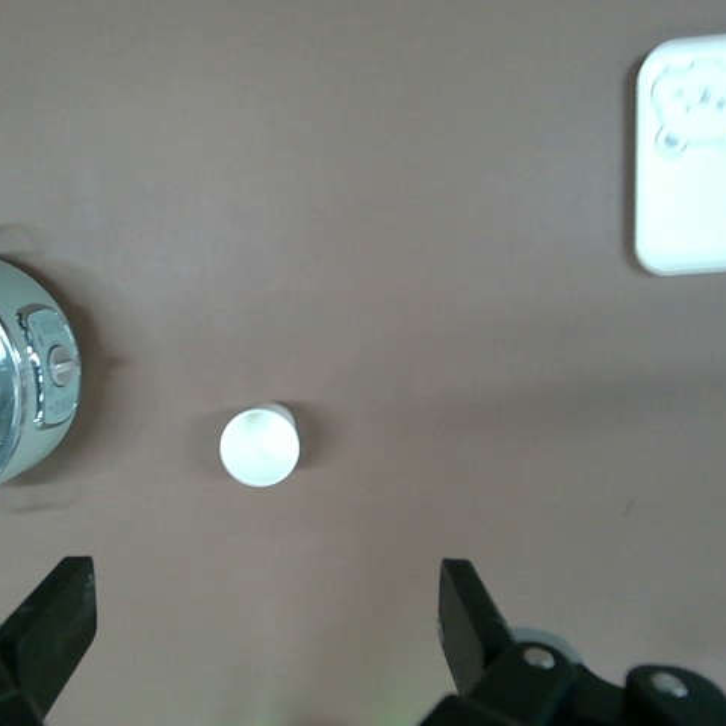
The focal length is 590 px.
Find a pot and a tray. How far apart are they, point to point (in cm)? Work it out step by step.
Pot: at (44, 371), depth ~ 54.7 cm
Tray: at (708, 227), depth ~ 59.3 cm
Difference in the image plane ~ 67.2 cm
Depth difference = 59.3 - 54.7 = 4.6 cm
Straight-line distance = sqrt(difference in the image plane**2 + depth difference**2) = sqrt(67.2**2 + 4.6**2) = 67.4 cm
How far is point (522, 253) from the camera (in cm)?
61.1
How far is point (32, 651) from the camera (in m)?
0.12
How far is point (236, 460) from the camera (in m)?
0.57
